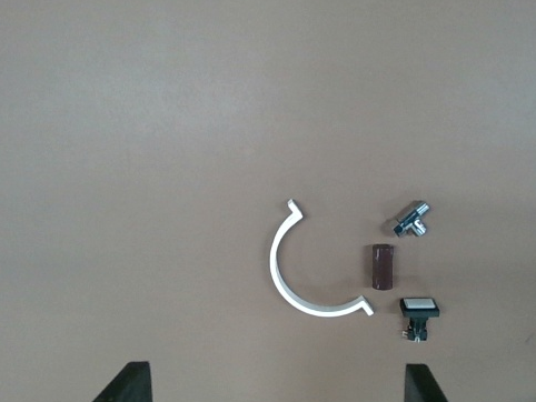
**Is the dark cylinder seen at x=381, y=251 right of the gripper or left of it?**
I'm going with right.

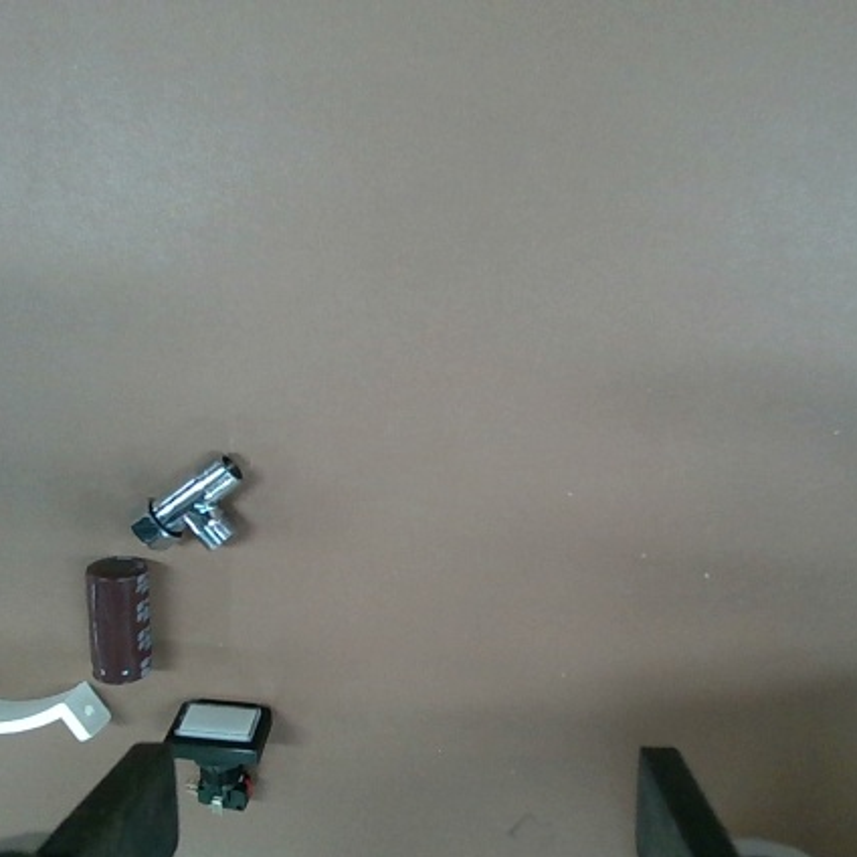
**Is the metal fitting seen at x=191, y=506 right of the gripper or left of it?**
I'm going with left.

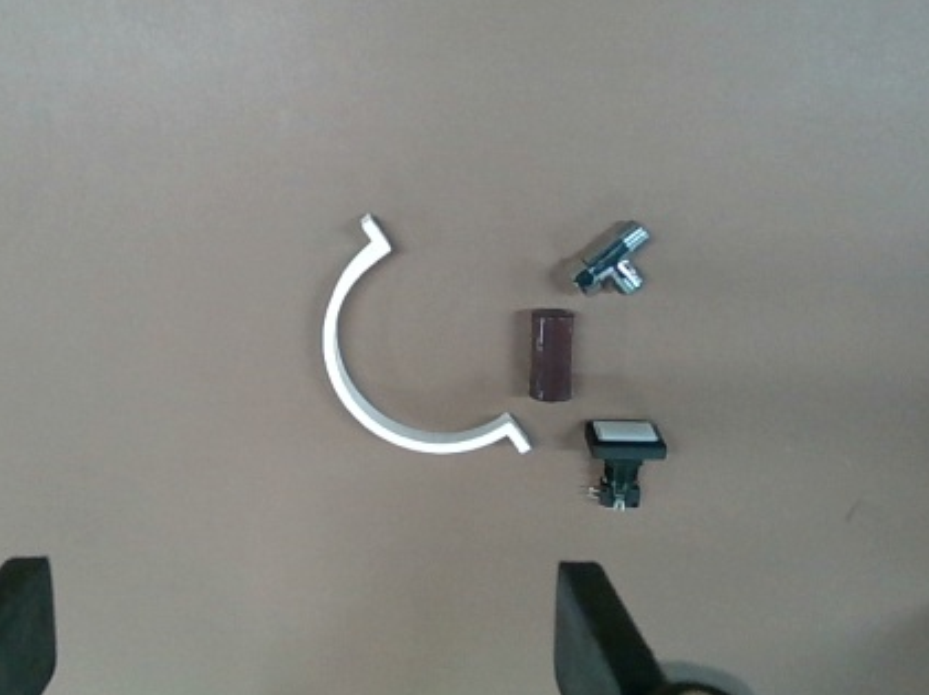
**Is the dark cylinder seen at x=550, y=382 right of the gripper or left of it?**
I'm going with right.

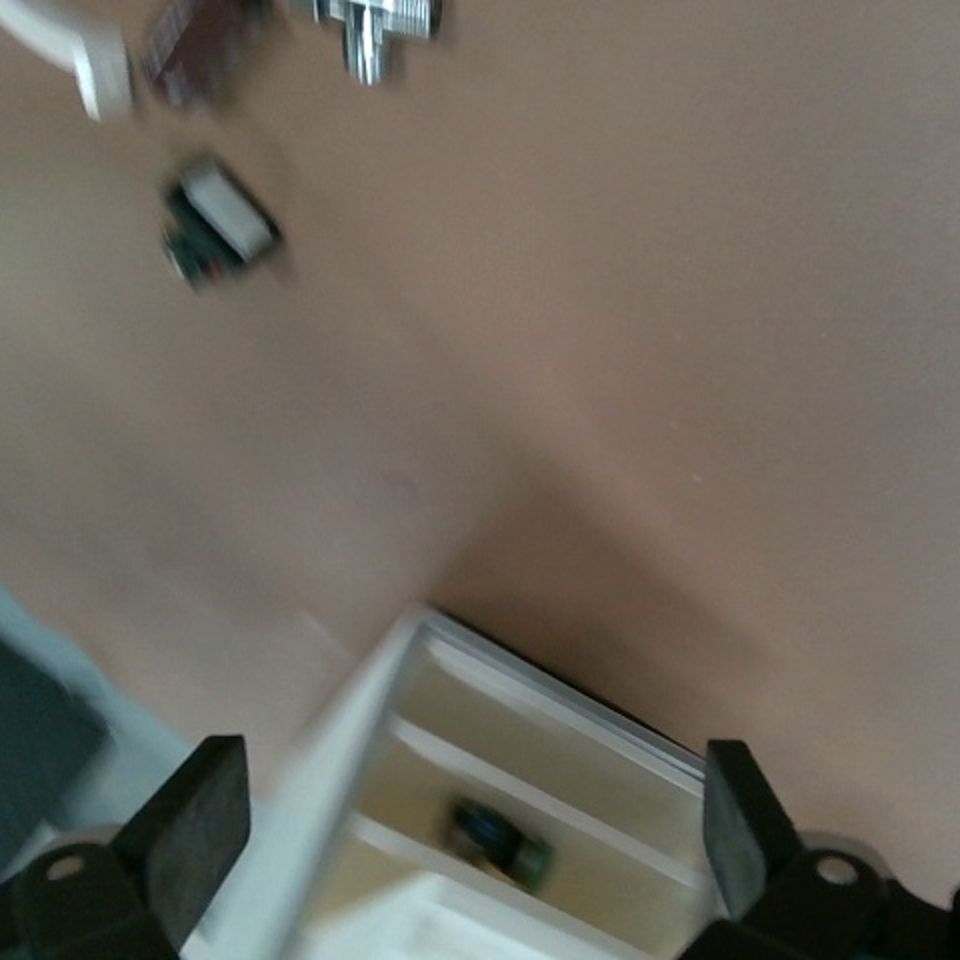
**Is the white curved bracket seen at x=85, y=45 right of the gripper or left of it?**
I'm going with left.

